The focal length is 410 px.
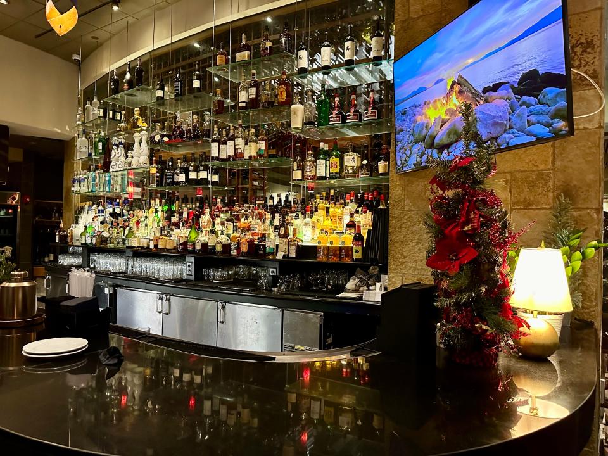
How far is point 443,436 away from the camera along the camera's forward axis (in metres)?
0.94

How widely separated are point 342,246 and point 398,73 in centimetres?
136

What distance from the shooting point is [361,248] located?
3.21 metres

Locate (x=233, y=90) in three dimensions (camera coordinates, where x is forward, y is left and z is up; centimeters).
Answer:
(470, 80, 157)

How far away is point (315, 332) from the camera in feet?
9.89

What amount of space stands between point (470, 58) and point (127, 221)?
4.60 metres

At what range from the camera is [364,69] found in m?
3.54

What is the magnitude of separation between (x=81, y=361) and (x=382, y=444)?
44.4 inches

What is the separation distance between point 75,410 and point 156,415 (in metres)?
0.22

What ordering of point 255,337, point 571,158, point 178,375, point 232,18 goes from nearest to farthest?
point 178,375, point 571,158, point 255,337, point 232,18

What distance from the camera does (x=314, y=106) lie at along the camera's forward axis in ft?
12.8

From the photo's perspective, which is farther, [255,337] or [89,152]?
[89,152]

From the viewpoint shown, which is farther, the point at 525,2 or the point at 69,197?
the point at 69,197

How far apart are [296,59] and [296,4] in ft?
2.05

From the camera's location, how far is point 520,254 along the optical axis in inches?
66.9

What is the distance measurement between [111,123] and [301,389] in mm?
5908

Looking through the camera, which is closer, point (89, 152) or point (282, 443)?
point (282, 443)

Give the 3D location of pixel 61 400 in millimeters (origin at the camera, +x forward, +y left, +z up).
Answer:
(1144, 672, -478)

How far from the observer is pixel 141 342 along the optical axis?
5.69 feet

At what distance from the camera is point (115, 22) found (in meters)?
5.61

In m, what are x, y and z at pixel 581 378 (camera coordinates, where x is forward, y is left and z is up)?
(1.30, -0.87, -0.47)

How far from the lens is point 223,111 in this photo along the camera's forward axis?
4566 mm

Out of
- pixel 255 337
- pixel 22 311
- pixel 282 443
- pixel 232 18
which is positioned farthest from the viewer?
pixel 232 18
